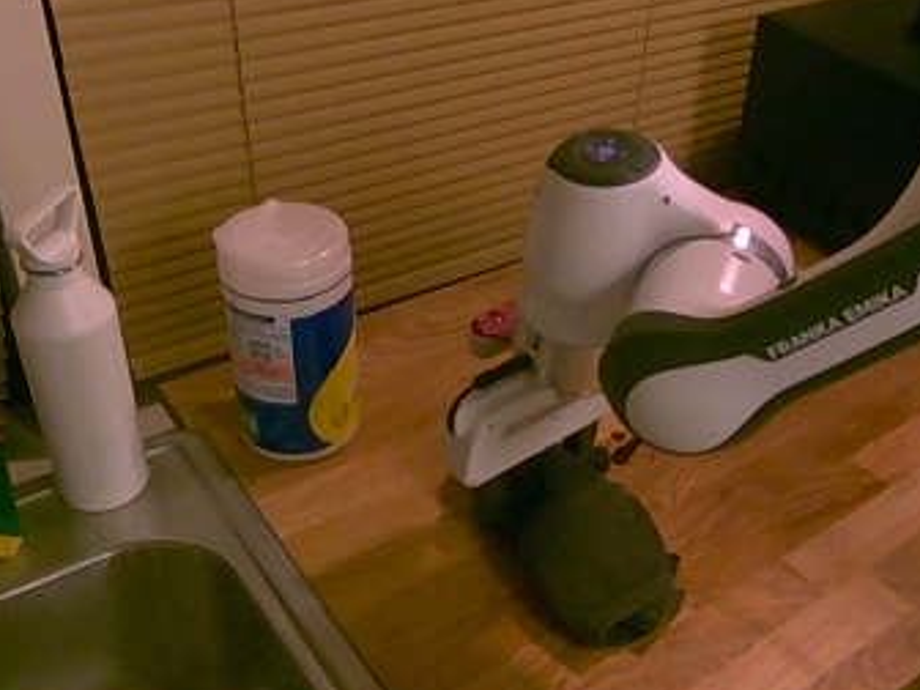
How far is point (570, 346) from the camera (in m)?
0.737
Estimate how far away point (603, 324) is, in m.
0.729
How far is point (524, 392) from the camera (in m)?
0.763
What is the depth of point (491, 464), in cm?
78.6
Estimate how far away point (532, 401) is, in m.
0.770
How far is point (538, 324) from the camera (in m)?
0.741
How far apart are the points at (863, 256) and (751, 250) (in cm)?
11.8
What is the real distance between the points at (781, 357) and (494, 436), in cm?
24.7
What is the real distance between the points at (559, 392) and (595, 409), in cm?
5.9
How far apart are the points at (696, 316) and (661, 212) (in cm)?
8.5
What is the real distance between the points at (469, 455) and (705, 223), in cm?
23.7
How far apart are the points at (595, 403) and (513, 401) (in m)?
0.095
